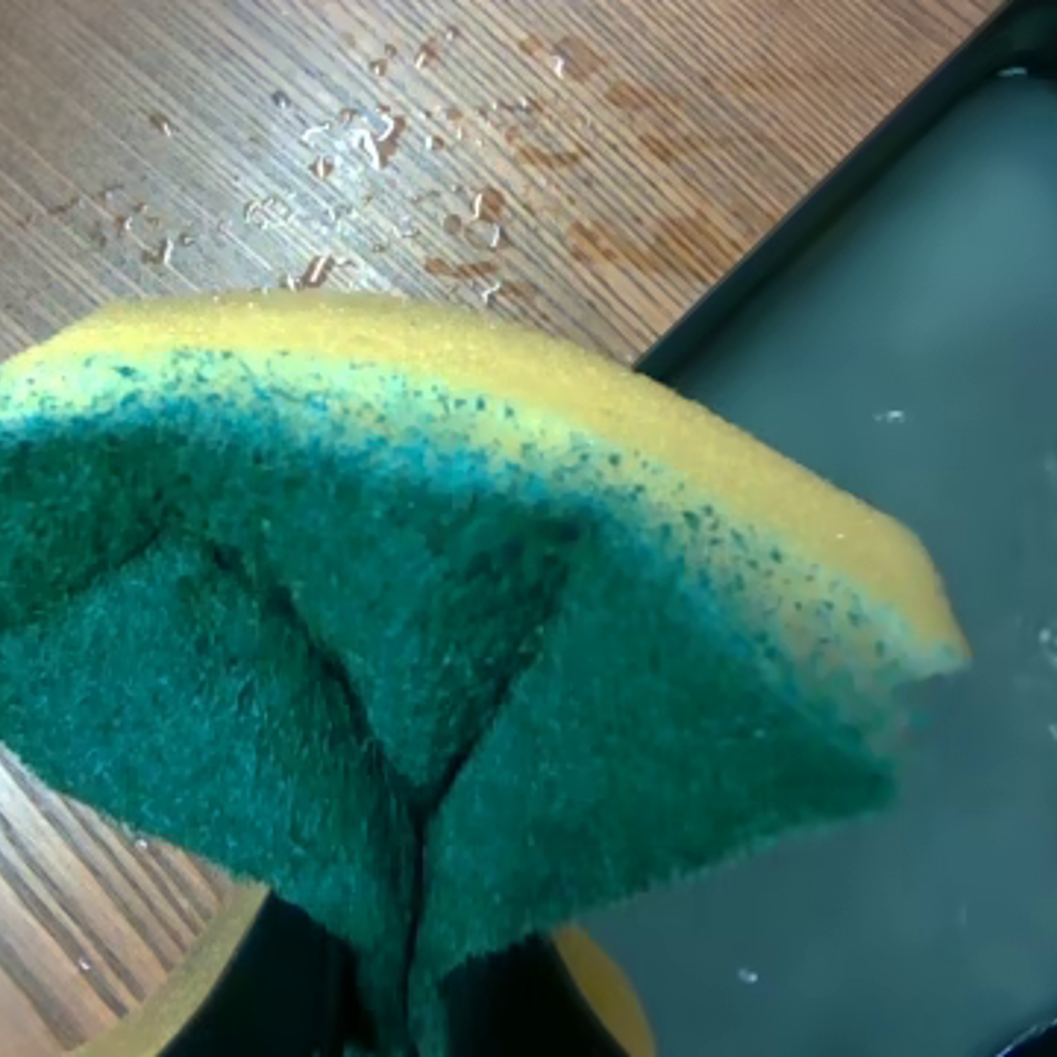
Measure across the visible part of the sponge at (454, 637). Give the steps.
Physical span ≈ 5.9 cm
Edges: (69, 329), (727, 856)
Apparent span = √((727 - 69)² + (856 - 329)²) = 843 px
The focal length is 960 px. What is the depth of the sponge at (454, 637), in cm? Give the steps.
Depth = focal length · physical span / apparent span = 960 · 5.9 / 843 = 6.7 cm
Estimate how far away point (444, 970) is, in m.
0.070
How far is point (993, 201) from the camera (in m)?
0.227
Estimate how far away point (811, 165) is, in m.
0.235
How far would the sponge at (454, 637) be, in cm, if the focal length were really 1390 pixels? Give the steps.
Depth = focal length · physical span / apparent span = 1390 · 5.9 / 843 = 9.7 cm
